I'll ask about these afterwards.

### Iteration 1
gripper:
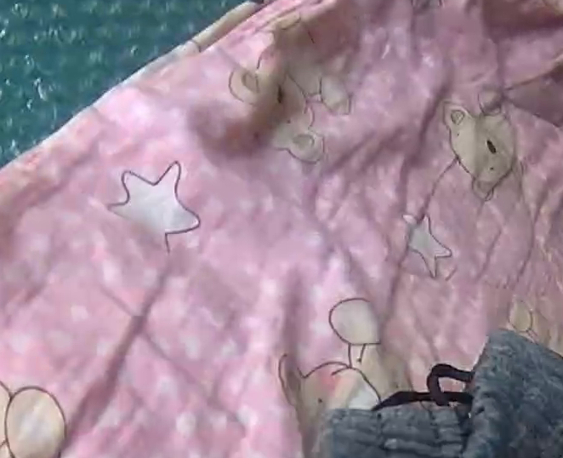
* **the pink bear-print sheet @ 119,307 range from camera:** 16 cm
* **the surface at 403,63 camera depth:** 29 cm
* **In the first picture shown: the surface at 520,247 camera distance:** 30 cm
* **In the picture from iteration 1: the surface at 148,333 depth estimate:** 16 cm

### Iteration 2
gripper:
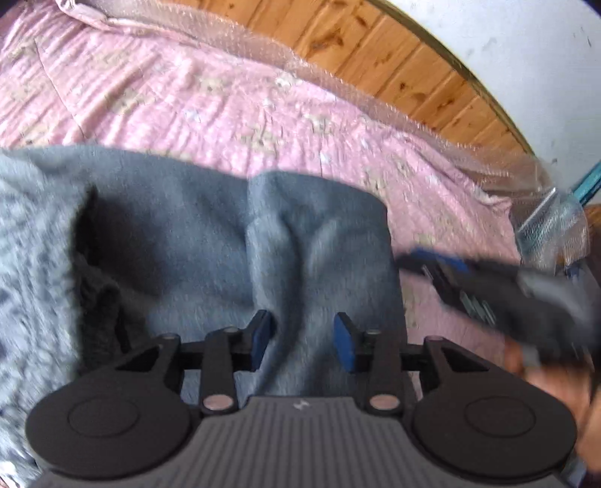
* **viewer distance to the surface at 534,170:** 57 cm
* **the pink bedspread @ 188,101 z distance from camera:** 28 cm

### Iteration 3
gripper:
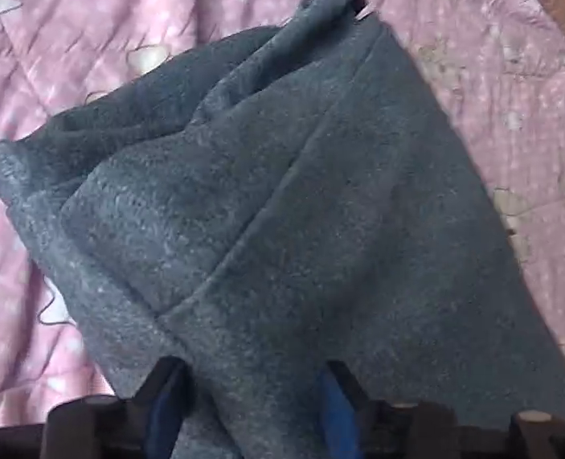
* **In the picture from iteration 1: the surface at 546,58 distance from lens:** 33 cm
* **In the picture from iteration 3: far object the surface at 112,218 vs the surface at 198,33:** The surface at 198,33
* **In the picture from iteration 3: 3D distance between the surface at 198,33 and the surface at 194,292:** 16 cm
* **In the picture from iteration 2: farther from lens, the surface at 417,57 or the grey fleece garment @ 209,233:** The surface at 417,57
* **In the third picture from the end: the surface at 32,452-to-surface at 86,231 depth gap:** 4 cm
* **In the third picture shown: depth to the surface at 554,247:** 42 cm
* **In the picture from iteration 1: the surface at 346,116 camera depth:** 26 cm
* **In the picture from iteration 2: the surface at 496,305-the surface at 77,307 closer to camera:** The surface at 77,307
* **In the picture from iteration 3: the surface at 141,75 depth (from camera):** 23 cm
